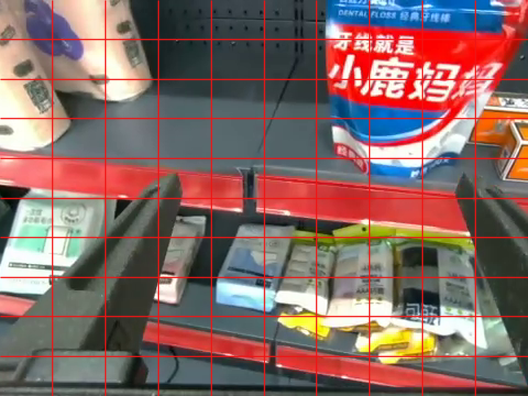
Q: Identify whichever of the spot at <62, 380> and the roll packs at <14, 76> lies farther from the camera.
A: The roll packs at <14, 76>, by depth.
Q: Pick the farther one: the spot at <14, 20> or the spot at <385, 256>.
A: Farther: the spot at <385, 256>
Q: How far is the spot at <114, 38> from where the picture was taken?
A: The spot at <114, 38> sits about 44.9 cm away.
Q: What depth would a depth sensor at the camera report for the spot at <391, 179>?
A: 32.9 cm or so.
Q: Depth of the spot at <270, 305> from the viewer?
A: That's 67.6 cm.
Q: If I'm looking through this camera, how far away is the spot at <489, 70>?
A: I'd say 26.5 cm.
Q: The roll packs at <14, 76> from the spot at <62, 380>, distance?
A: Around 41.5 cm.
